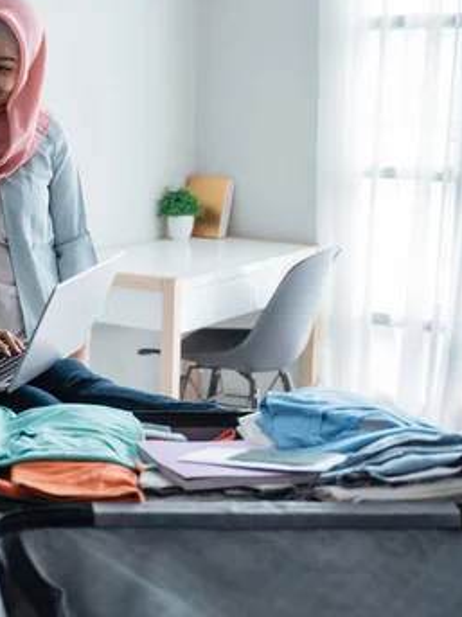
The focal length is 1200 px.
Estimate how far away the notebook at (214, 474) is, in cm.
162.3
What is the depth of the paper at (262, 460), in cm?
166.3
